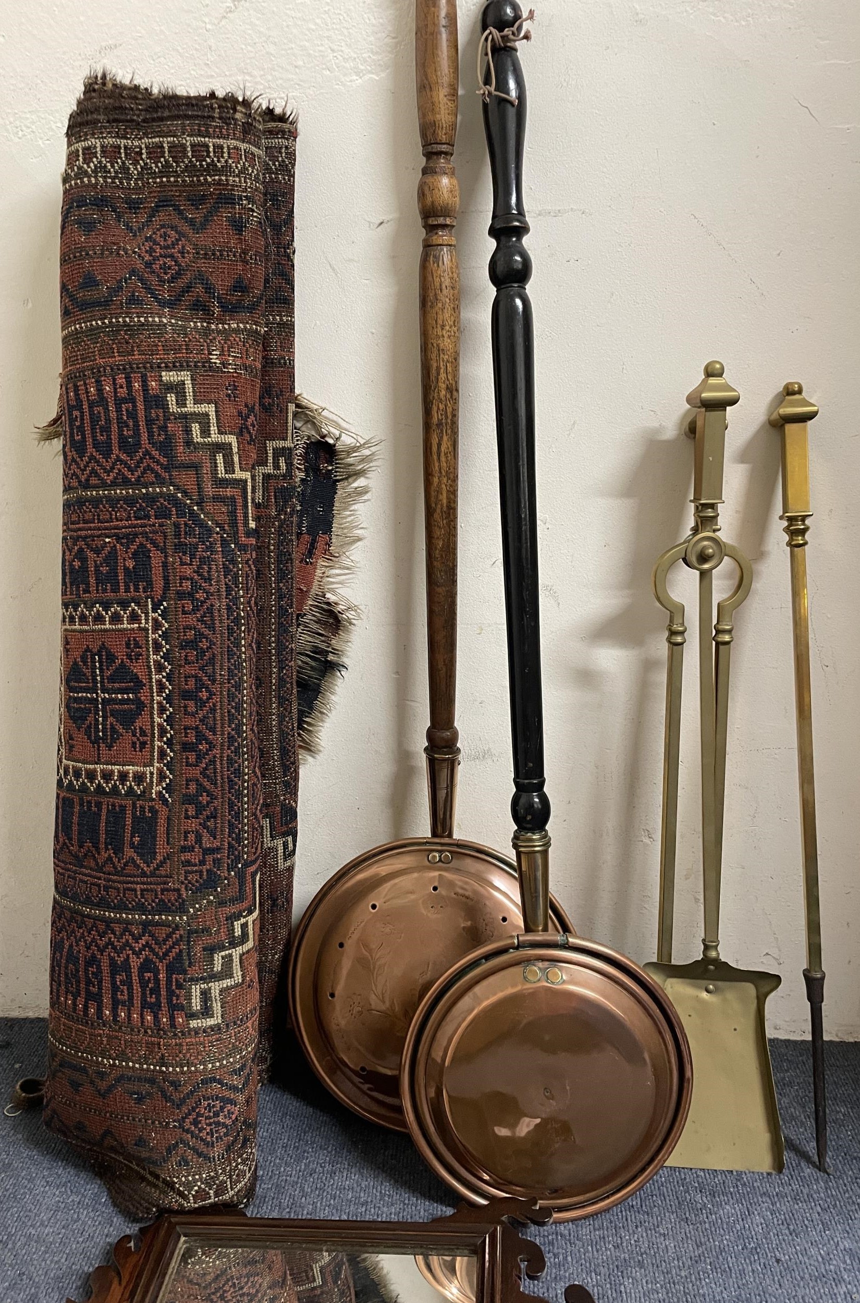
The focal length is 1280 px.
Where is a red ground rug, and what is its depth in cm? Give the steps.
Location: (185, 631)
Opposite edges: (170, 1202), (193, 99)
Size in pixels = sqrt((193 - 170)^2 + (1202 - 99)^2) = 1103 px
Real size: about 93.4 cm
Distance from the camera = focal length * real size / size in pixels = 1280 * 93.4 / 1103 = 108.4 cm
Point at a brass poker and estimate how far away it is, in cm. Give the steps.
Location: (803, 700)
Opposite edges: (790, 387), (822, 1169)
Size in pixels = sqrt((822 - 790)^2 + (1169 - 387)^2) = 783 px
Real size: about 72.1 cm
Distance from the camera = focal length * real size / size in pixels = 1280 * 72.1 / 783 = 117.9 cm
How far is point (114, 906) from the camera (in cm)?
109.9
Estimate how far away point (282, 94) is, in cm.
121.0
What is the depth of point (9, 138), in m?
1.237
